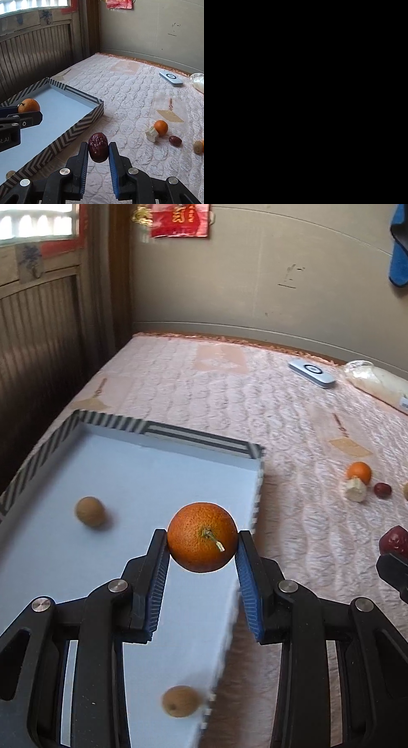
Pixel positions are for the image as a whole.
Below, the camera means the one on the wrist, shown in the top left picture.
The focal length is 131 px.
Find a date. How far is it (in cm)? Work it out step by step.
Location: (98, 147)
Opposite edges: (97, 132), (99, 163)
Size in pixels = √((99 − 97)² + (163 − 132)²) = 31 px
True size ≈ 2.8 cm
Distance = focal length × true size ÷ size in pixels = 131 × 2.8 ÷ 31 = 11.8 cm
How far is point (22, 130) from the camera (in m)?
0.270
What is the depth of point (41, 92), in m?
0.389
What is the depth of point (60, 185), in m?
0.063
